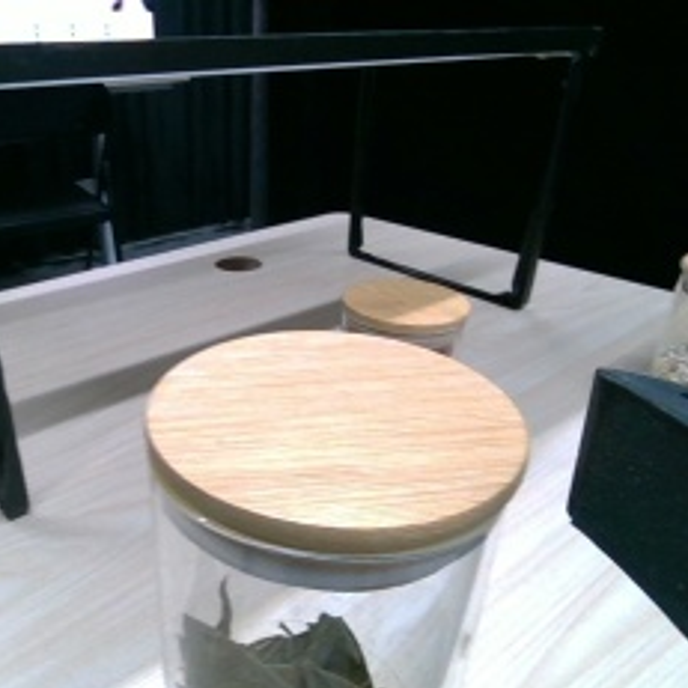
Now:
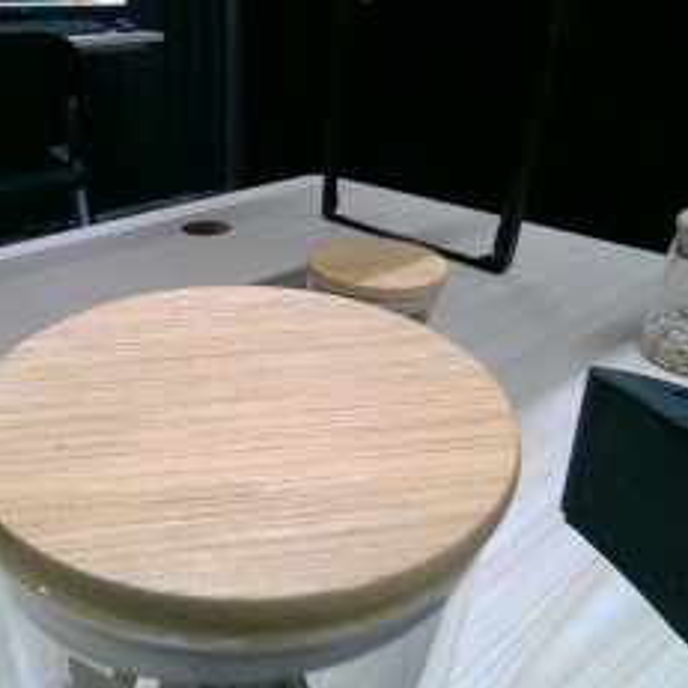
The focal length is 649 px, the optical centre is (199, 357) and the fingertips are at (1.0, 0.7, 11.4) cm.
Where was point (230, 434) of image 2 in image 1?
[332, 435]
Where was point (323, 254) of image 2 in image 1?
[357, 294]
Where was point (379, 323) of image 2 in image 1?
[426, 360]
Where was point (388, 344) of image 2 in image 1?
[435, 375]
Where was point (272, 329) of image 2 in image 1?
[349, 364]
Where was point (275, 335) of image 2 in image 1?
[352, 368]
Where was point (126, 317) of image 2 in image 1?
[239, 354]
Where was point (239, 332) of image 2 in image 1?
[325, 366]
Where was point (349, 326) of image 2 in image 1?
[405, 362]
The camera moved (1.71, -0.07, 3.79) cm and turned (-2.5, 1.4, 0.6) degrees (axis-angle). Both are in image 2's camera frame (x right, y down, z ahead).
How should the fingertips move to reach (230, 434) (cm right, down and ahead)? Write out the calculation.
Same point in image 1: (332, 435)
Lens distortion: small
Corrected for the turn = (332, 435) rotated by (2.5, -1.4, -0.6) degrees = (316, 405)
Parallax in x = 316 - 230 = 86 px
Pixels from centre = 316 - 199 = 117 px
Depth = (focal length · move right - pixels from centre · move ahead) / parallax = (649 · 1.71 - 117 · 3.79) / 86 = (1109.79 - 443.43) / 86 = 666.36 / 86 = 7.7 cm
Right of the camera = (x - centre x) · depth / focal length = (230 - 199) · 7.7 / 649 = 0.4 cm
Down from the camera = (y - centre y) · depth / focal length = (434 - 357) · 7.7 / 649 = 0.9 cm
From the fingertips = (right, down, depth) - fingertips = (0.4, 0.9, 7.7) - (1.0, 0.7, 11.4) = (-0.6, 0.2, -3.7) cm
If I closed now, would that point be between the fingertips? maybe
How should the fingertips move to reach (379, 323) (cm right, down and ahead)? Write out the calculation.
Same point in image 1: (426, 360)
Lens distortion: small
Corrected for the turn = (426, 360) rotated by (2.5, -1.4, -0.6) degrees = (408, 329)
Parallax in x = 408 - 379 = 29 px
Pixels from centre = 408 - 199 = 209 px
Depth = (focal length · move right - pixels from centre · move ahead) / parallax = (649 · 1.71 - 209 · 3.79) / 29 = (1109.79 - 792.11) / 29 = 317.68 / 29 = 11.0 cm
Right of the camera = (x - centre x) · depth / focal length = (379 - 199) · 11.0 / 649 = 3.1 cm
Down from the camera = (y - centre y) · depth / focal length = (323 - 357) · 11.0 / 649 = -0.6 cm
From the fingertips = (right, down, depth) - fingertips = (3.1, -0.6, 11.0) - (1.0, 0.7, 11.4) = (2.1, -1.3, -0.4) cm
If I closed now, would that point be between the fingertips? maybe
